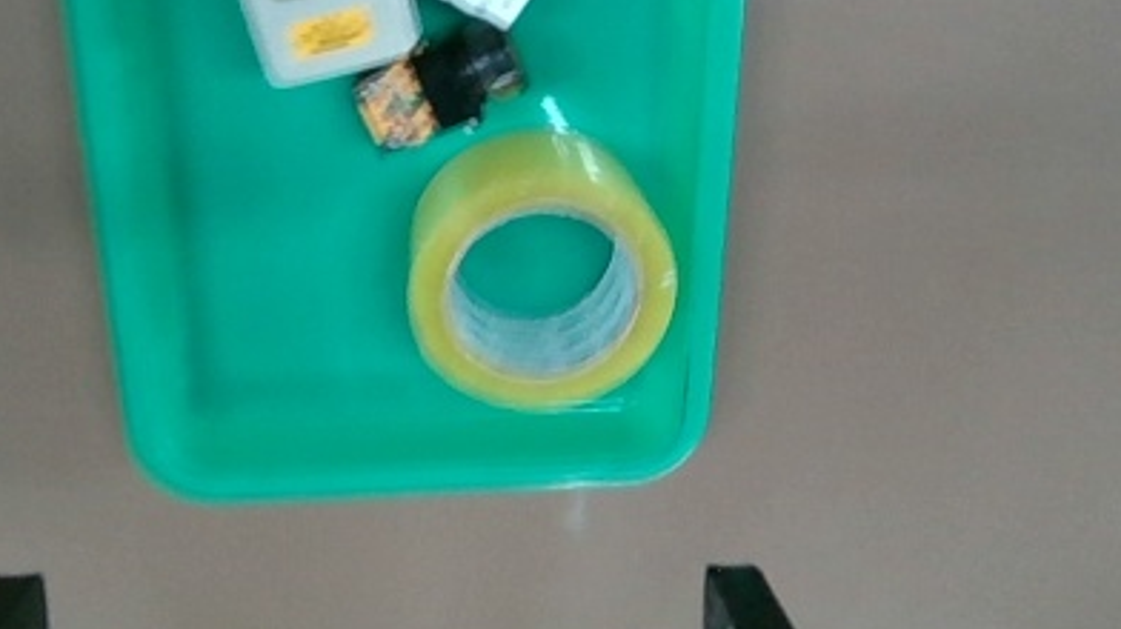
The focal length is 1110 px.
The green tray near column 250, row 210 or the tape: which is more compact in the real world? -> the tape
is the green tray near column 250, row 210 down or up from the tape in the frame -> up
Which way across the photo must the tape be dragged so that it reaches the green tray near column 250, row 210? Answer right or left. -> left
